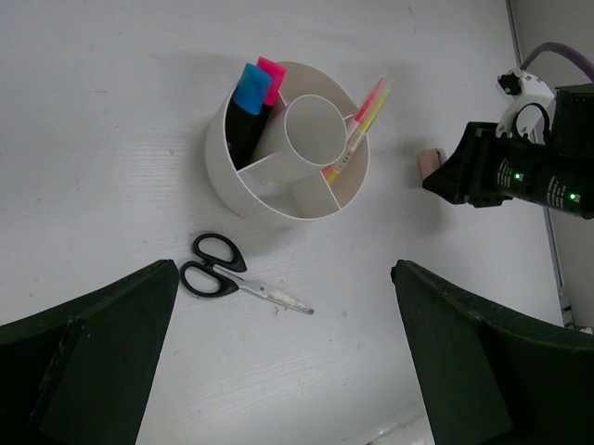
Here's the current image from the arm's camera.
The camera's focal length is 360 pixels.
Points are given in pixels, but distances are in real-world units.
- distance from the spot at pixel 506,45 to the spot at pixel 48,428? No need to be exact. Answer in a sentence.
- It comes to 32 inches.
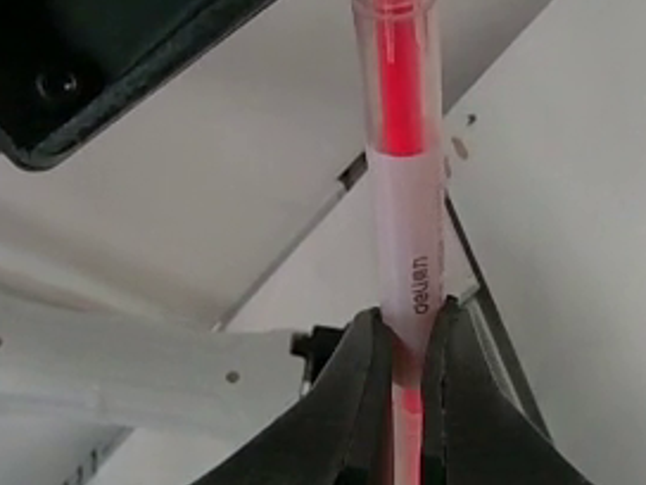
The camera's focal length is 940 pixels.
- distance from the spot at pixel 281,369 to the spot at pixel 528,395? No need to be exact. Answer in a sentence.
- It comes to 7 inches.
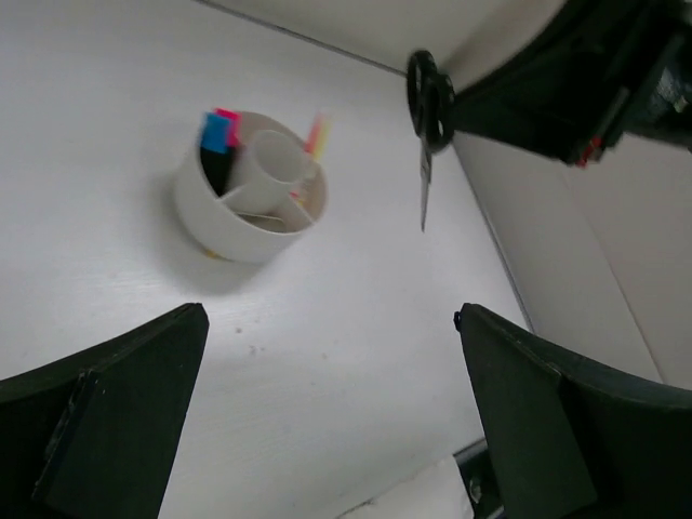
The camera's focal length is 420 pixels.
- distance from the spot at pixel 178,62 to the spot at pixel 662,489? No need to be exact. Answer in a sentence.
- It comes to 24 inches.
